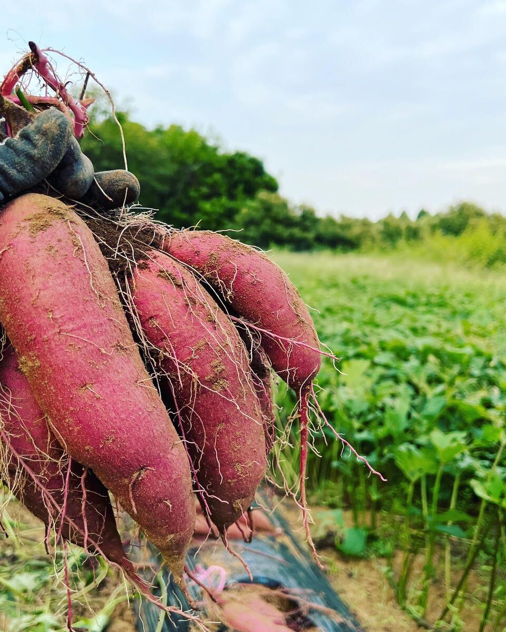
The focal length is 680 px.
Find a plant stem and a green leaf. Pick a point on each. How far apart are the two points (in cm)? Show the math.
Plant stem: at (427, 542), depth ~ 104.3 cm
Green leaf: at (415, 461), depth ~ 97.0 cm
Difference in the image plane ~ 14.5 cm
Depth difference = 104.3 - 97.0 = 7.3 cm
Distance = sqrt(difference in the image plane**2 + depth difference**2) = sqrt(14.5**2 + 7.3**2) = 16.2 cm
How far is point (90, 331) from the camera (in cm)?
58.0
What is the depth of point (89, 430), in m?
0.569
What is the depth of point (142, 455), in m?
0.577
